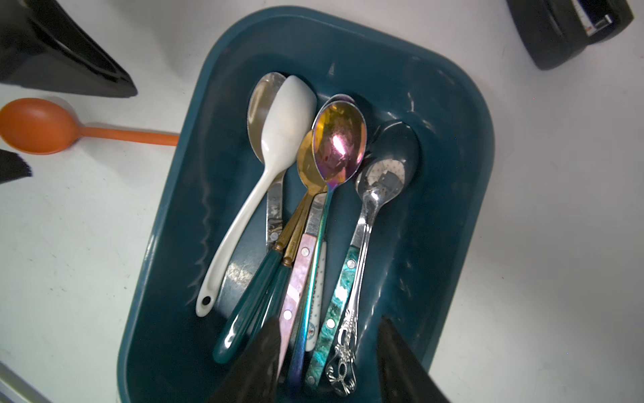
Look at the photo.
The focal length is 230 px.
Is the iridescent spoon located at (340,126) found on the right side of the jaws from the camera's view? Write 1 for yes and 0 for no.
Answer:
1
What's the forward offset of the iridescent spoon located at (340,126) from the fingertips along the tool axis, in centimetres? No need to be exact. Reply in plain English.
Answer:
The iridescent spoon located at (340,126) lies ahead of the gripper tips, along the gripper axis, by 10 centimetres.
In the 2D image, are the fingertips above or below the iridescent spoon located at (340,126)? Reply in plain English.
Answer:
The fingertips appear below the iridescent spoon located at (340,126) in the 2D image.
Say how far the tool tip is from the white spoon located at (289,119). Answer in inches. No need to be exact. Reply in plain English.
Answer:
Measured from the fingertips, the white spoon located at (289,119) is 5 inches away.
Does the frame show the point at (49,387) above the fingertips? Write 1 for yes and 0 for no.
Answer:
0.
